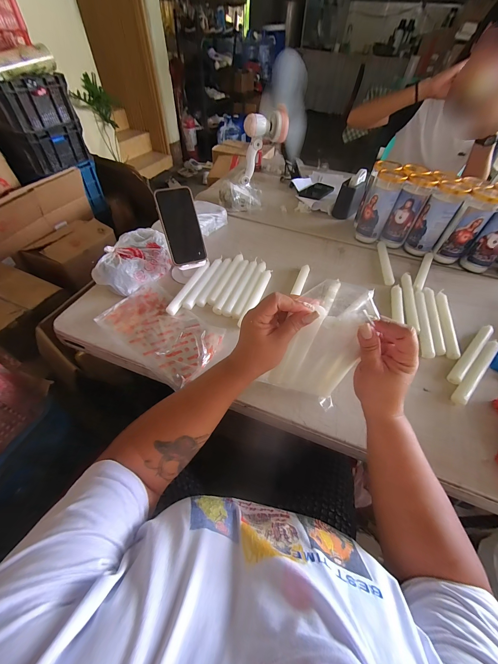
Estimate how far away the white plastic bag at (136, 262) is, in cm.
59.7
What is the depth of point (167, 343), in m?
0.51
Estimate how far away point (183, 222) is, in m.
0.56
